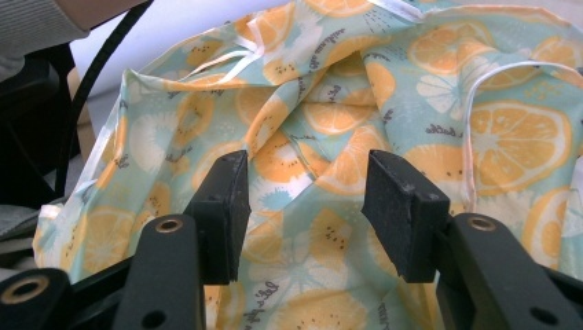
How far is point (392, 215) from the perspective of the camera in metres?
0.083

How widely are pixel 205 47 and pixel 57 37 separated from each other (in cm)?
14.6

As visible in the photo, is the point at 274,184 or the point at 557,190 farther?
the point at 274,184

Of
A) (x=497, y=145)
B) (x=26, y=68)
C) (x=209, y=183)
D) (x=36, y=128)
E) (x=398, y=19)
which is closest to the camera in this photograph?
(x=209, y=183)

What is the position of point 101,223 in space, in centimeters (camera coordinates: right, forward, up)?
(-9.9, 15.5, -3.1)

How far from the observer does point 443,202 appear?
0.071 m

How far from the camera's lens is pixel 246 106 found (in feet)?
0.694

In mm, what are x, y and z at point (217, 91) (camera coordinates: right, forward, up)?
(-53, 216, 53)

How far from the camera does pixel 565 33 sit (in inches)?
5.68

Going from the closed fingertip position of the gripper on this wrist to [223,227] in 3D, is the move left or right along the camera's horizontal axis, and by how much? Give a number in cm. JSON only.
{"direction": "left", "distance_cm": 2.5}

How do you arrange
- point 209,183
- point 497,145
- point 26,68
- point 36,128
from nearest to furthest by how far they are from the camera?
point 209,183, point 497,145, point 26,68, point 36,128

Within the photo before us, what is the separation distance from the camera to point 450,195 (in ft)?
0.362

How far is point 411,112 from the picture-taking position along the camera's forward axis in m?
0.140

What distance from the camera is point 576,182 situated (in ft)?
0.454

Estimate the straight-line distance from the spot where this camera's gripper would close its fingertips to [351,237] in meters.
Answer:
0.039

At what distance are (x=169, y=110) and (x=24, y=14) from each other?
6.45 inches

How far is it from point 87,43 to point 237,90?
31.1 cm

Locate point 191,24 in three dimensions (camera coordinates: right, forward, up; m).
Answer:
(-0.115, 0.345, 0.163)

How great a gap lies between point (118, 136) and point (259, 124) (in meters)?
0.083

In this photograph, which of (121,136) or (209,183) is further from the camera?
(121,136)

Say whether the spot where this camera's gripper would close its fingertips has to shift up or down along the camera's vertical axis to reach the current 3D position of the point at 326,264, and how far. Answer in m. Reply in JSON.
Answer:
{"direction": "down", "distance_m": 0.038}

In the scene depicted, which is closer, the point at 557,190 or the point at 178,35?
the point at 557,190

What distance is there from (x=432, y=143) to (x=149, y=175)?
161 millimetres

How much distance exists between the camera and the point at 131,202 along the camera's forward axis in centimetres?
17.2

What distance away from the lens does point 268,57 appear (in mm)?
199

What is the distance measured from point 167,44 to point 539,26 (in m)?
0.327

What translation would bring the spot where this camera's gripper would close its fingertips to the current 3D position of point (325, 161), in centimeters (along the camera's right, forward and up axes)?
(1.2, 6.9, 0.8)
